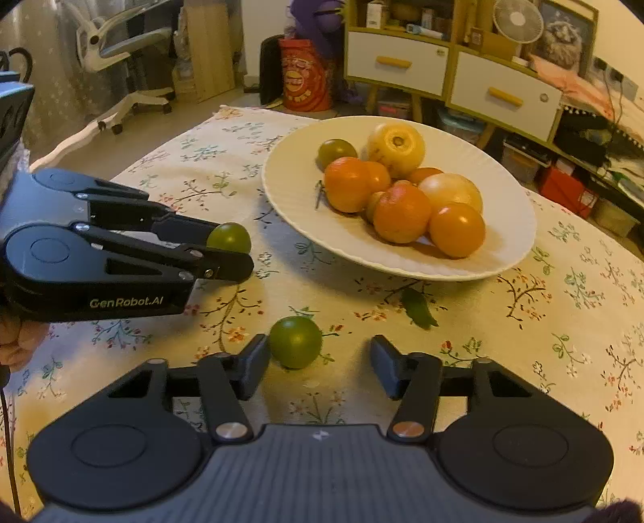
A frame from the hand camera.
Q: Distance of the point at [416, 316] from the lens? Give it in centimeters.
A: 17.5 centimeters
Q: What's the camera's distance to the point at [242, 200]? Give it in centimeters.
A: 24.4 centimeters
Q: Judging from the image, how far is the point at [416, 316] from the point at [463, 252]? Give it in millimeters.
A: 48 millimeters
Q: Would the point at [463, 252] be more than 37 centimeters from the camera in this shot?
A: no
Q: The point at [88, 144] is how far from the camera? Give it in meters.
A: 1.224 meters
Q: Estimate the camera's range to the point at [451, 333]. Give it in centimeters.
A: 16.4 centimeters
